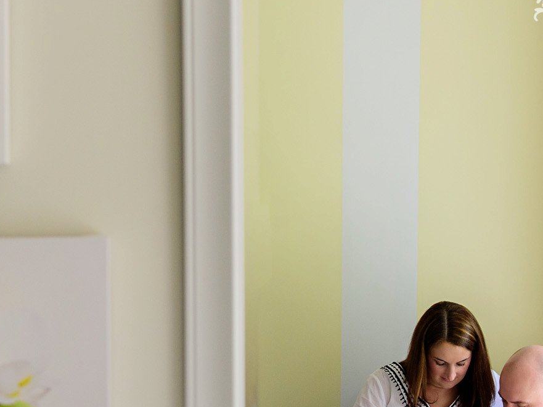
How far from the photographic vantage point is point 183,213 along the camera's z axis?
43.0 inches

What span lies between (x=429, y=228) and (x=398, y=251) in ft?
0.17

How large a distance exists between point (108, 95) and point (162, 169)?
12cm

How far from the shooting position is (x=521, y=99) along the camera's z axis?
1.14 m

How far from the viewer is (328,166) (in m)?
1.10

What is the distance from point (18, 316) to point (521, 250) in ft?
2.24

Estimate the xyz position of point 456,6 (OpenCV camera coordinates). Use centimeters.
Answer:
(24, -26, 113)

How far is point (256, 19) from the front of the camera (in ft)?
3.57

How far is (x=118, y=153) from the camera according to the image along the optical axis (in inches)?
42.8

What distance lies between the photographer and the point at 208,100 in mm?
1081

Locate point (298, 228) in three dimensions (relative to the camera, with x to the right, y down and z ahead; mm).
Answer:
(35, 34, 1093)

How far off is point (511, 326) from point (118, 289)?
21.3 inches

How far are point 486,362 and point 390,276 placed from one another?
0.60ft

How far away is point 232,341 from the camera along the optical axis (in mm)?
1084

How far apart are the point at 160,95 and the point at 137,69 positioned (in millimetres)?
46

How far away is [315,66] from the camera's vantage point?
3.60 ft

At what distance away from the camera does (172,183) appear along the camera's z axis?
3.60 feet

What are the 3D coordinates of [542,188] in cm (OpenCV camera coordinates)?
(37, -2, 115)
